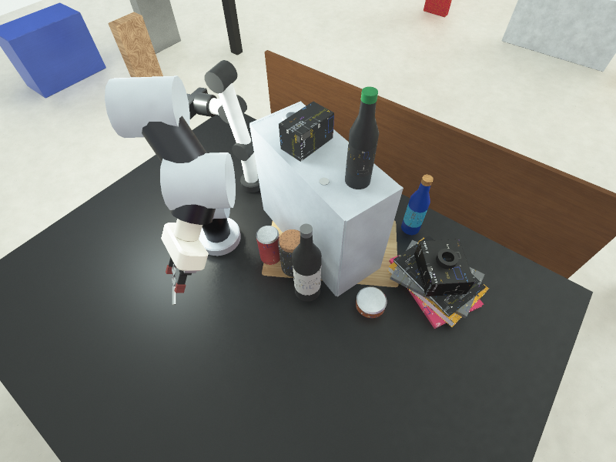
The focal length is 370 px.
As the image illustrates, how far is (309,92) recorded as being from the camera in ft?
5.429

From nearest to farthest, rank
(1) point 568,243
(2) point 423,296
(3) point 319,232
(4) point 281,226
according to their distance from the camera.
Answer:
(3) point 319,232 → (2) point 423,296 → (4) point 281,226 → (1) point 568,243

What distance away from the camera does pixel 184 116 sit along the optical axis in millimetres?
690

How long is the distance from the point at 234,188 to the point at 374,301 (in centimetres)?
52.8

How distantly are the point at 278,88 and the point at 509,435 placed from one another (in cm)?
159.2

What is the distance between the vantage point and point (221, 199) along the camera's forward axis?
65.7 centimetres

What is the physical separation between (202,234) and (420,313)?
704mm

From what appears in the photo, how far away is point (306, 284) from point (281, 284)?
0.459 ft

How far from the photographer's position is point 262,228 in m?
1.077

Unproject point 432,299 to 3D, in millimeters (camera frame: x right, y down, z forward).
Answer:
(340, 186, 1011)

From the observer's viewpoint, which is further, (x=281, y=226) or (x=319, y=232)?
(x=281, y=226)

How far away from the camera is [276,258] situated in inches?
44.27

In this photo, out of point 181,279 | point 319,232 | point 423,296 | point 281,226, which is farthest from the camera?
point 281,226

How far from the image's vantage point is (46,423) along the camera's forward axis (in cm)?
88.7

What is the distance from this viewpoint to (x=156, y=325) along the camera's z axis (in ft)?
3.387

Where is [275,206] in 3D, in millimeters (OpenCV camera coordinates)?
(-102, -76, 1151)

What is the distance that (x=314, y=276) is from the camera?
96.1cm

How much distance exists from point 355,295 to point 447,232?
1.280ft

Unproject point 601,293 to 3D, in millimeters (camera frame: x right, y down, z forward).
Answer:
(1448, 309, 1823)

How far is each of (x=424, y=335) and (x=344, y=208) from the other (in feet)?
1.489

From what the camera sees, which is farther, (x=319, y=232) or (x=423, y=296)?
(x=423, y=296)

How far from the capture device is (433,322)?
101.6cm

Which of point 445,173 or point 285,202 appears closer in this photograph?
point 285,202
